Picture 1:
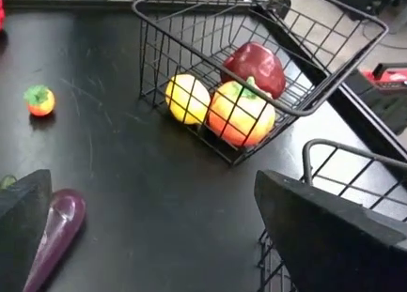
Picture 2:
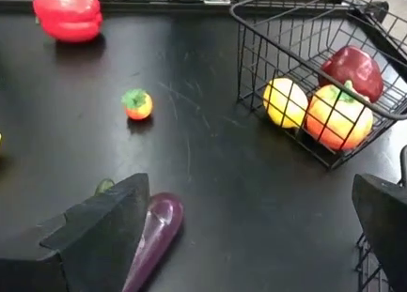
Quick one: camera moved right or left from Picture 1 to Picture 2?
left

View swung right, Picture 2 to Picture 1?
yes

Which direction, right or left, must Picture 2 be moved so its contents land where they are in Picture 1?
left

